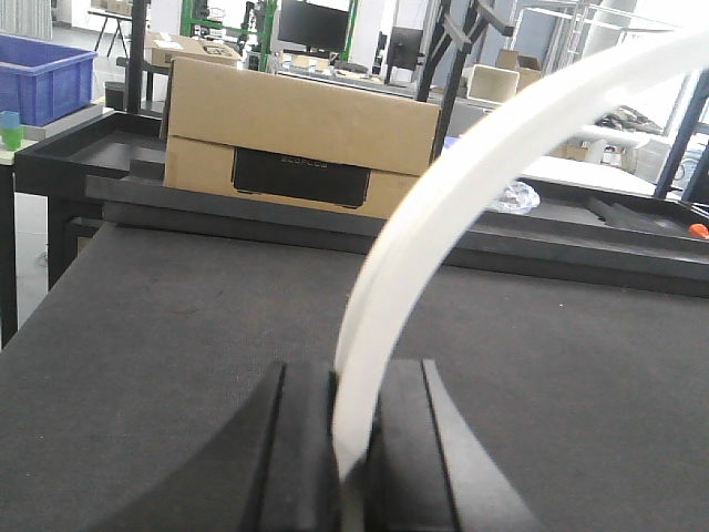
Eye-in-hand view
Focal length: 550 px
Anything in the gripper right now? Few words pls a white curved tube
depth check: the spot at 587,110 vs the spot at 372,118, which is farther the spot at 372,118
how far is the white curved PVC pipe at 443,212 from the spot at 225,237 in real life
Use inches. 36.5 in
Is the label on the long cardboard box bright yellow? No, it's black.
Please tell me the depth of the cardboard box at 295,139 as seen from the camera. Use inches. 37.5 in
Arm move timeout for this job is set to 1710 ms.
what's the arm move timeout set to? The arm move timeout is 1710 ms.
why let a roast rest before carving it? Resting lets the juices settle back into the meat so less runs out when you cut it.
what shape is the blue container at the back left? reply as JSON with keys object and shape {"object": "blue container", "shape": "rectangular, open-topped"}
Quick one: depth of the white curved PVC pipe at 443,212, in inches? 3.3 in
